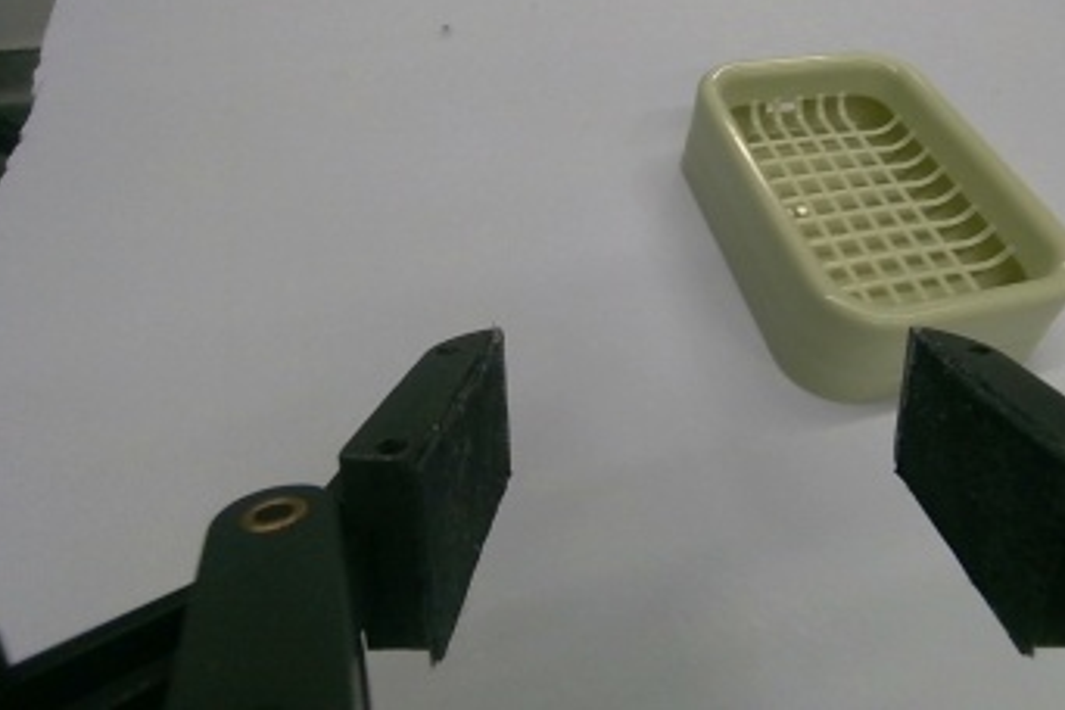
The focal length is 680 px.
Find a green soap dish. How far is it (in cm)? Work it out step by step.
Location: (885, 235)
Edges: (735, 279), (993, 153)
Size in the image = √((993 - 735)² + (279 - 153)²) = 287 px
Physical size ≈ 9.0 cm
Distance = focal length × physical size / size in the image = 680 × 9.0 / 287 = 21.3 cm
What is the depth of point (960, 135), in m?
0.218
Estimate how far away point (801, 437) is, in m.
0.183
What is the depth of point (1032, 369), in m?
0.203
